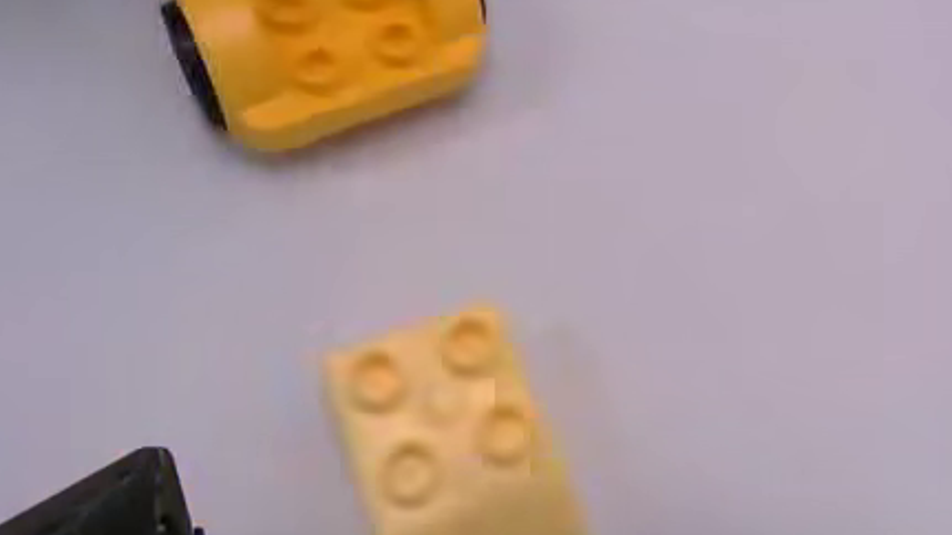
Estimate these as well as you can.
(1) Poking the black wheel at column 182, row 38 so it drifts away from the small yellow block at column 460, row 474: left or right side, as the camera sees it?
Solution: right
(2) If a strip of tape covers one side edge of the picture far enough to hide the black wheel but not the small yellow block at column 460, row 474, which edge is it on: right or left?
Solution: left
